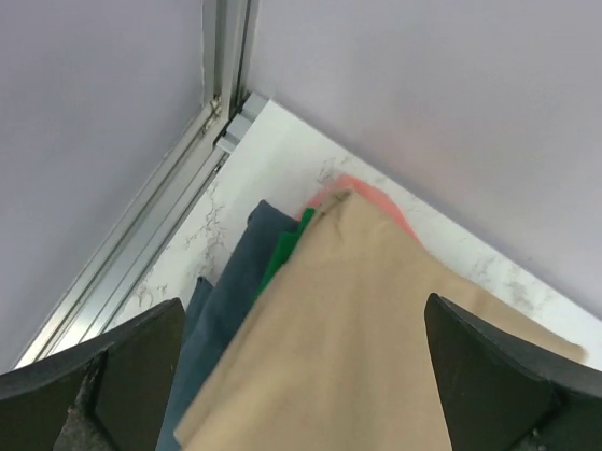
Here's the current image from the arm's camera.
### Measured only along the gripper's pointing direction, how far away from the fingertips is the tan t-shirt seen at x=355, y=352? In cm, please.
5.5 centimeters

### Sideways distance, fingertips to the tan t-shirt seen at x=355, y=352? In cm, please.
right: 3.5 centimeters

